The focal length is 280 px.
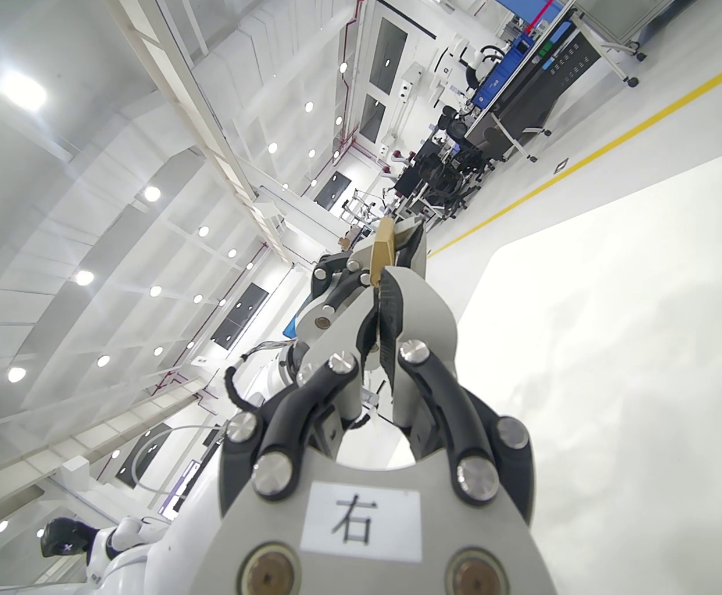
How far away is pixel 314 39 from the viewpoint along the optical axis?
4.820m

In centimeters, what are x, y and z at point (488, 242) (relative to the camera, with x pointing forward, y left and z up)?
(254.3, -118.1, 52.4)

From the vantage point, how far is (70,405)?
4216 millimetres

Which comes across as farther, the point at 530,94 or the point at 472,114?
the point at 472,114

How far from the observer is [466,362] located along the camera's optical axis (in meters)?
0.479

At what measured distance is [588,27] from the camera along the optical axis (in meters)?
1.734

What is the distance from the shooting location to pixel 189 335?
6.341 m

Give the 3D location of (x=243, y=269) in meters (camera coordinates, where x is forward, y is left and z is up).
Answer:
(6.745, 2.862, 0.720)

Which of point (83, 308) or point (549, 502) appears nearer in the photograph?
point (549, 502)

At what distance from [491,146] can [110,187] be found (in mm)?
4912

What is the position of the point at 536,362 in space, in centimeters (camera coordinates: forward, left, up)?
(33.7, -21.5, -7.8)

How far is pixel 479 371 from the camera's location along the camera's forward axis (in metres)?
0.434

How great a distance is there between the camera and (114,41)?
2643mm

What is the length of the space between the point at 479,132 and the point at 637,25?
5.700ft

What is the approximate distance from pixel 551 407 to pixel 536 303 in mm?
159

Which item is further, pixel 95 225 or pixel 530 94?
pixel 95 225

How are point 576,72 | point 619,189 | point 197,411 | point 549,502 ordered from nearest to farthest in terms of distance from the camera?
point 549,502
point 619,189
point 576,72
point 197,411

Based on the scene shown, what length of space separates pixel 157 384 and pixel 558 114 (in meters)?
8.273

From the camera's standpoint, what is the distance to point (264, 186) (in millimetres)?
5525

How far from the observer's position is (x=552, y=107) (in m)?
2.925

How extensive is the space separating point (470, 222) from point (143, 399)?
716.6 cm

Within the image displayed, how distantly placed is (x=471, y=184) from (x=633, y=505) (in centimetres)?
491.6

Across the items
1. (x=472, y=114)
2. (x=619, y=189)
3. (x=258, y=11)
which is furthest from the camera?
(x=258, y=11)
